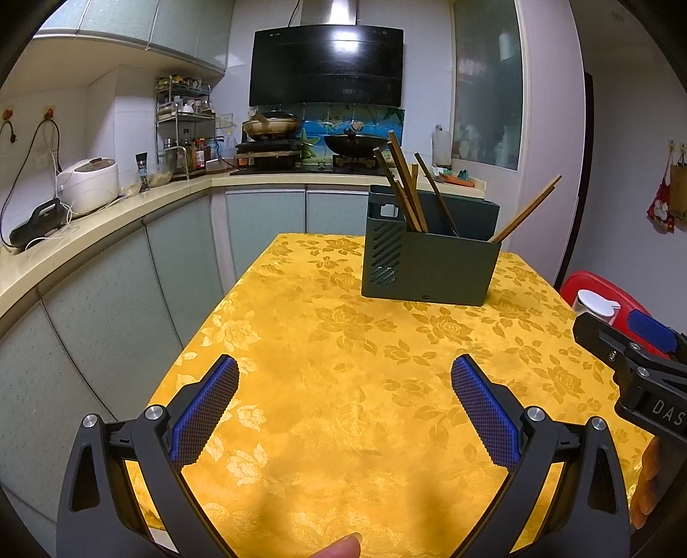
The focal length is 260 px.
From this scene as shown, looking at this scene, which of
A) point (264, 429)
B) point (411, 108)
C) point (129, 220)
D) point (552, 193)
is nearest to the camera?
point (264, 429)

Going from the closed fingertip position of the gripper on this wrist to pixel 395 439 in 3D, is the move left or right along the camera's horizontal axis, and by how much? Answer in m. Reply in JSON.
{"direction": "right", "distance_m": 0.047}

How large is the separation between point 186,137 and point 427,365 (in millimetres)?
1494

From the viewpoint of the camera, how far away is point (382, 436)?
0.684 ft

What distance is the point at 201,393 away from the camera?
0.078m

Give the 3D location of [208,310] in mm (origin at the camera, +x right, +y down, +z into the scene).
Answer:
(-628, 116, 1127)

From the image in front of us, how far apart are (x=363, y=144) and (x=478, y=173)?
1.765 feet

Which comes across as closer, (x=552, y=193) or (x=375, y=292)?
(x=375, y=292)

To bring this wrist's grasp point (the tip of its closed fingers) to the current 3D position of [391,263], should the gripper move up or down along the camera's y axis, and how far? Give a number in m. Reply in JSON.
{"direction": "up", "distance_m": 0.067}

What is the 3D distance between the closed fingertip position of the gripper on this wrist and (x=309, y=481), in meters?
0.129

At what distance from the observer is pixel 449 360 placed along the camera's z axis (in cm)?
29.4

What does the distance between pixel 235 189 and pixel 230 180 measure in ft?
0.148

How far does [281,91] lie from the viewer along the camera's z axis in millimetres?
1132

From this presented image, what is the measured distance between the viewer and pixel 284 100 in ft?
3.812

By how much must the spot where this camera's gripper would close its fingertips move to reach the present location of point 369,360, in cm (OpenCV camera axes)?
(3.1, 5.1, 16.4)

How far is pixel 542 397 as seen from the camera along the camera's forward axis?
0.227 metres

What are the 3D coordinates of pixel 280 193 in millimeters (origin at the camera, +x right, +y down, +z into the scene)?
(-257, -377, 1021)

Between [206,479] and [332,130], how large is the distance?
1.611m

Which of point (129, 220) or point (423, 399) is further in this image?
point (129, 220)

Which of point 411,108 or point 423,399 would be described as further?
point 411,108

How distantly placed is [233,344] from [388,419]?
0.203 m

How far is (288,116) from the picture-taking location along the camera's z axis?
3.527 feet

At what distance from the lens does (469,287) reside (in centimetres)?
38.3

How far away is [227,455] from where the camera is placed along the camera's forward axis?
17.8 centimetres

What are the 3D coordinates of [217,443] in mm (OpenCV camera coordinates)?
(-112, 141, 187)

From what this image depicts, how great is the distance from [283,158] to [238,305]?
95.9 cm

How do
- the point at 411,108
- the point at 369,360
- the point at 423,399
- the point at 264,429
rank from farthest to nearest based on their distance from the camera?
the point at 411,108 → the point at 369,360 → the point at 423,399 → the point at 264,429
